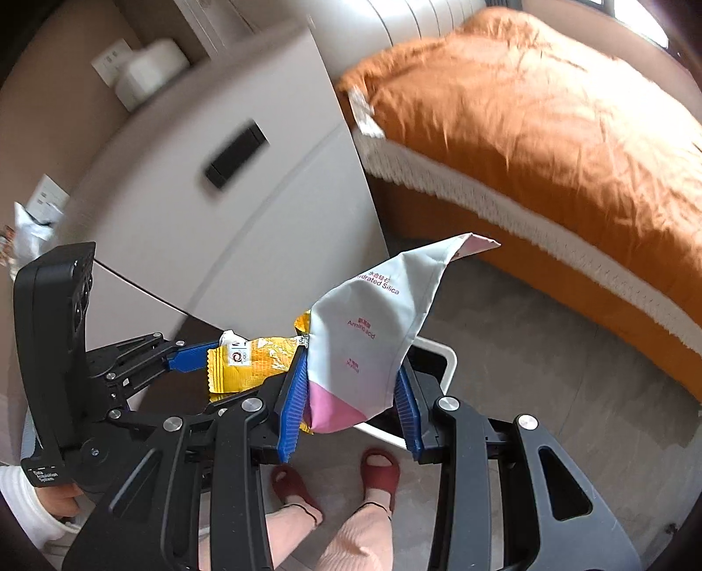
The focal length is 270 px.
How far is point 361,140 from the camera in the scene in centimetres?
49.3

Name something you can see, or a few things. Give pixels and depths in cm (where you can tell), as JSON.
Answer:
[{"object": "tissue box", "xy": [149, 75]}, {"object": "orange cover", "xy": [549, 131], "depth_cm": 35.3}]

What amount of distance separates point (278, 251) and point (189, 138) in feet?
0.632

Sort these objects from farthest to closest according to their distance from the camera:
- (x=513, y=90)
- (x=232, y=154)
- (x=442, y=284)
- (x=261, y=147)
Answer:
(x=442, y=284), (x=513, y=90), (x=261, y=147), (x=232, y=154)

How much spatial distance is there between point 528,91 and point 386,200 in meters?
0.496

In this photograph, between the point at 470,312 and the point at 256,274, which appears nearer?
the point at 256,274

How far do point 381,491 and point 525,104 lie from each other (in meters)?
1.006

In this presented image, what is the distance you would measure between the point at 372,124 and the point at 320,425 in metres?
0.538

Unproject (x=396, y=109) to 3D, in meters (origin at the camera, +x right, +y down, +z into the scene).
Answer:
(0.098, -0.373, 0.467)

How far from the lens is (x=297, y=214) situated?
1.132 ft

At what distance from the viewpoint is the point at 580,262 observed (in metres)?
0.388

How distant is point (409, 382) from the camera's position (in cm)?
8.9

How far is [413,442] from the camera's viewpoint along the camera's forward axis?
66mm

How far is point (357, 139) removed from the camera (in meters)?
0.493

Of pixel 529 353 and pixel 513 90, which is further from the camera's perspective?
pixel 529 353

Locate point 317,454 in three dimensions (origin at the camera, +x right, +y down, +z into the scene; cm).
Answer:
(-9.9, 50.5, 71.0)

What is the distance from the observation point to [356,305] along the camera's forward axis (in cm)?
11.2

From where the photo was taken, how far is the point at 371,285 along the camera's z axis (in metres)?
0.111
